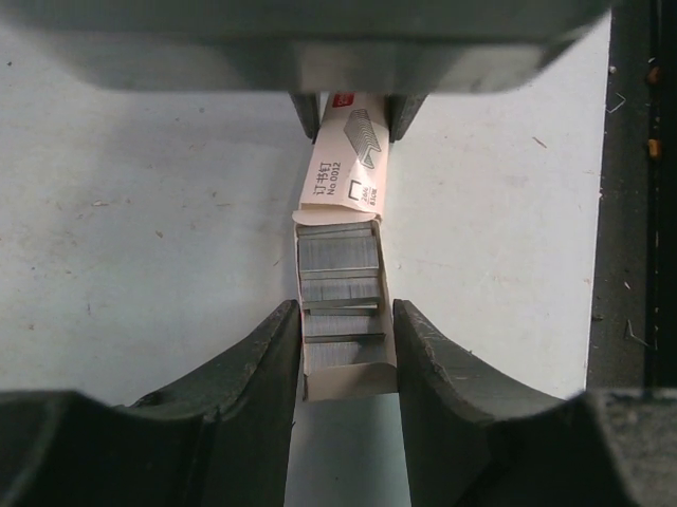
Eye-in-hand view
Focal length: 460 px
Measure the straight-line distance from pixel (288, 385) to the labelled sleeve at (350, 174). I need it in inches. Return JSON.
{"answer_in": 3.2}
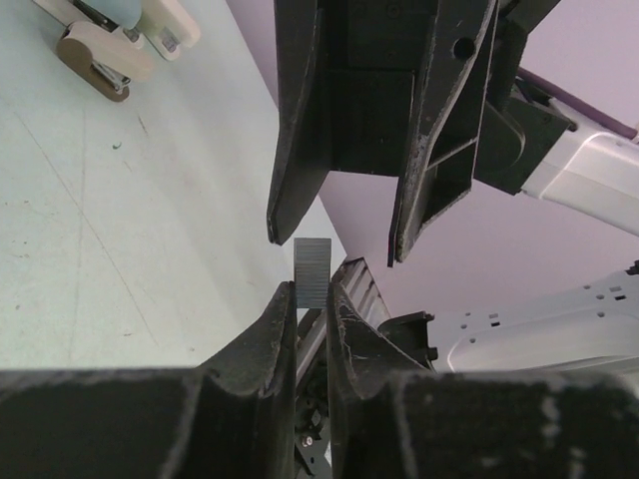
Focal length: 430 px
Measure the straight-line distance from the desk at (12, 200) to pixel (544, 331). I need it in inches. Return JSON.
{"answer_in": 16.7}
